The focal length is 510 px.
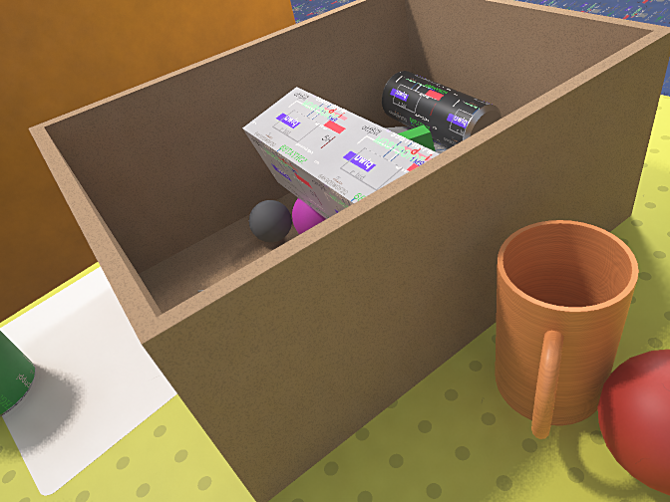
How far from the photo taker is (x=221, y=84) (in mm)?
484

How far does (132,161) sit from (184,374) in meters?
0.295

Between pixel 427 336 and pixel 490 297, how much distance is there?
0.207 ft

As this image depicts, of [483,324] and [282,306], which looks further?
[483,324]

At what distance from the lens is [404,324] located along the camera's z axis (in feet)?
1.060

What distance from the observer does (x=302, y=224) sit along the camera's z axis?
47.6 cm

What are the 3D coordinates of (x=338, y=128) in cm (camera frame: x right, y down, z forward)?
(0.3, -9.7, 40.3)

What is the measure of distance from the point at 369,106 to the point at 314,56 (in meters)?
0.097

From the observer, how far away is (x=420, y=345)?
347 mm

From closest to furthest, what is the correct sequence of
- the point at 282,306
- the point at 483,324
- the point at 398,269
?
the point at 282,306, the point at 398,269, the point at 483,324

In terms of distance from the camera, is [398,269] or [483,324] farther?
[483,324]

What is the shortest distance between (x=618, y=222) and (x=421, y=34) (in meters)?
0.292

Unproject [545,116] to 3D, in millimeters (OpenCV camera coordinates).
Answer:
(130, -83, 305)

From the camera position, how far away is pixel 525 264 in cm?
32.2

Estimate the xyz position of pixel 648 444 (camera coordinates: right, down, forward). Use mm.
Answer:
(162, 100, 251)

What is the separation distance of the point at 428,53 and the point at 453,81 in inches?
1.76

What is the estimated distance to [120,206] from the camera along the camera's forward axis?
0.487 m

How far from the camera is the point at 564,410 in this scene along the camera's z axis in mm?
312

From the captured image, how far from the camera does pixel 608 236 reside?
28.5cm

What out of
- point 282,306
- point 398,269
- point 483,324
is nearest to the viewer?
point 282,306

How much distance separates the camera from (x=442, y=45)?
53.8 cm

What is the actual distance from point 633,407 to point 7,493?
417mm
